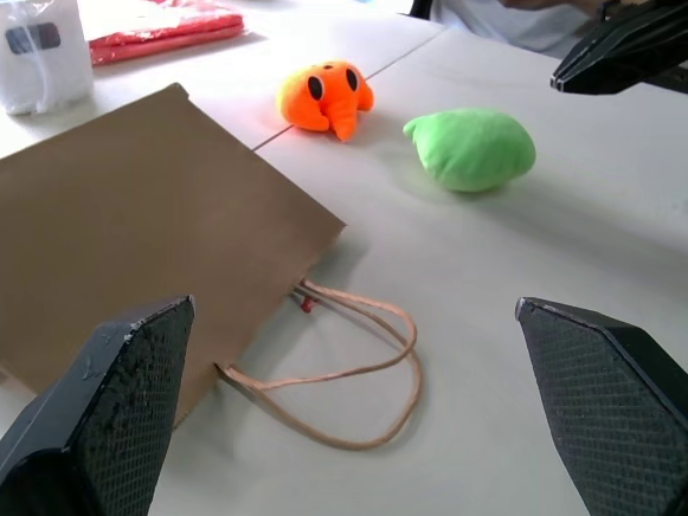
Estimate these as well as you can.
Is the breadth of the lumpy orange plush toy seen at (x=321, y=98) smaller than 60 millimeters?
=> no
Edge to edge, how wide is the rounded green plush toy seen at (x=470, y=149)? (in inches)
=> That'd be about 3.5 inches.
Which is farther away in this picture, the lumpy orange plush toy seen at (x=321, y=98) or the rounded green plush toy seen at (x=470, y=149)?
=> The lumpy orange plush toy is the more distant one.
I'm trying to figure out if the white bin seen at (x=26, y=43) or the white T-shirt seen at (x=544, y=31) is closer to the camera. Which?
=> Pretty sure it's the white bin.
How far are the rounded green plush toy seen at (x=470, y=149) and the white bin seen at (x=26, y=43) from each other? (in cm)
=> Best guess: 34.8 centimeters.
